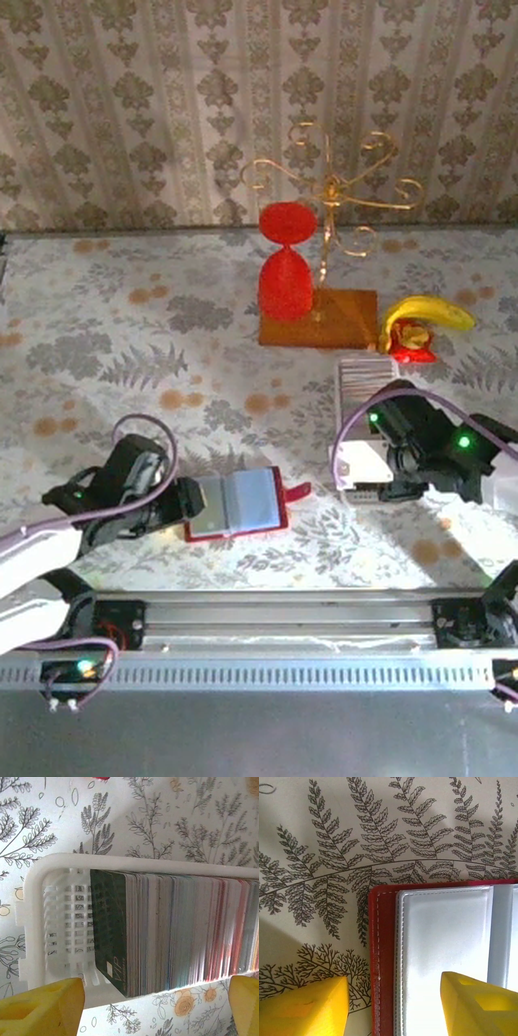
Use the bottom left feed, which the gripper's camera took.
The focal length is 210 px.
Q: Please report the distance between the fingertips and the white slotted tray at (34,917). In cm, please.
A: roughly 8.0cm
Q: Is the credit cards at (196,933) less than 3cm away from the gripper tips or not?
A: no
